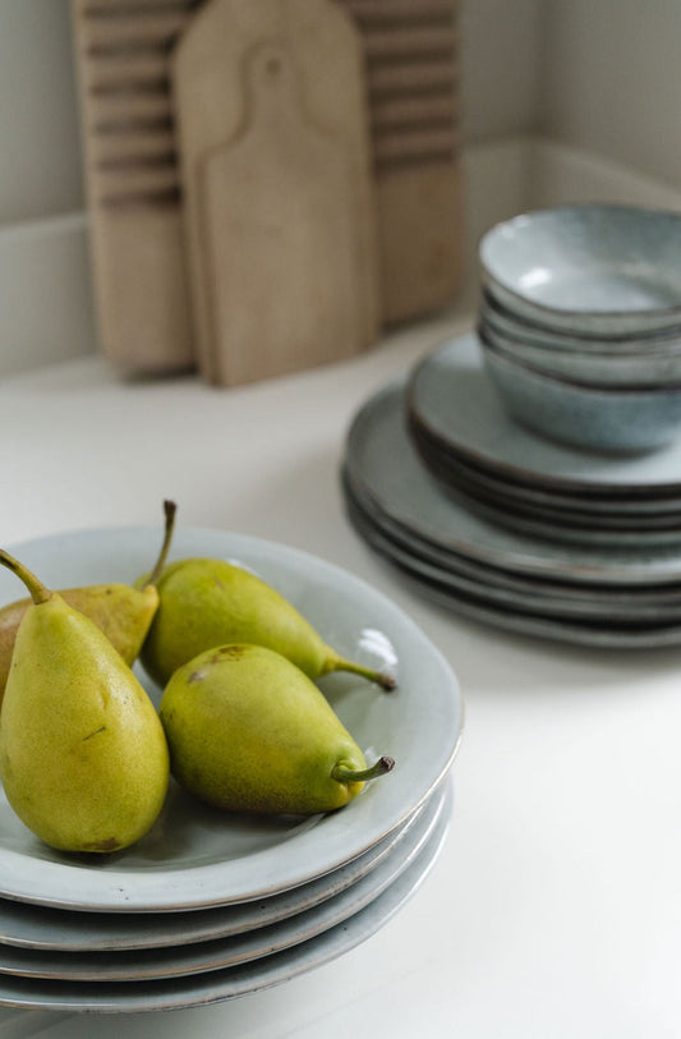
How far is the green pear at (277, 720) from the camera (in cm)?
44.2
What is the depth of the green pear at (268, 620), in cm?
50.0
